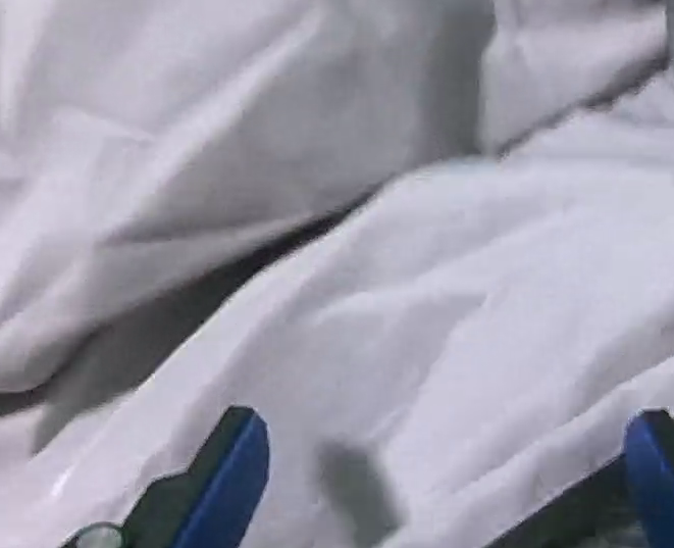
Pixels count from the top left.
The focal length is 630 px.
### Depth-wise, which is further back, point (600, 534) or point (183, 520)?
Point (600, 534)

### Tell me the distance between point (300, 460) and point (342, 402).
19 mm

### Can you estimate how far point (297, 493) is from point (334, 320)?
46 mm

### Say the depth of point (297, 493).
151 mm

### How far from the camera would you say point (421, 466) is?
146 mm

### Depth estimate for point (342, 402), please.
157 mm

### Based on this photo, what's the distance between point (600, 534) and point (183, 520)?
107 mm

### In this picture, how far from the camera is point (334, 320)?
162 mm

